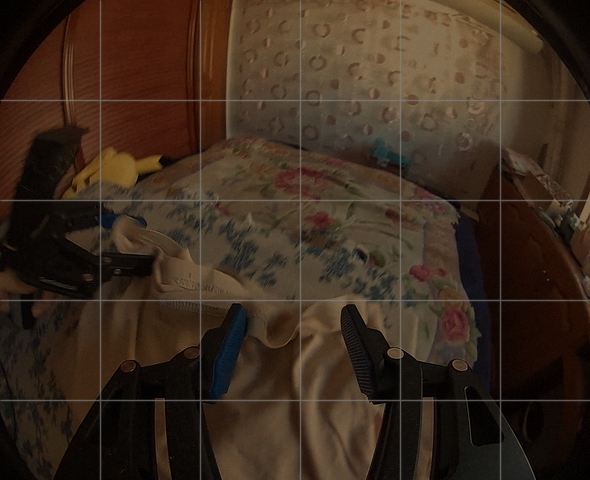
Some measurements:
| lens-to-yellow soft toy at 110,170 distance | 56.5 cm |
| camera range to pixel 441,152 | 134.1 cm |
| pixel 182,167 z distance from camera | 86.0 cm |
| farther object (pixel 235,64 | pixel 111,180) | Pixel 235,64 |
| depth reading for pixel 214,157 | 100.0 cm |
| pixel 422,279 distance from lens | 61.3 cm |
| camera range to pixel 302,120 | 164.9 cm |
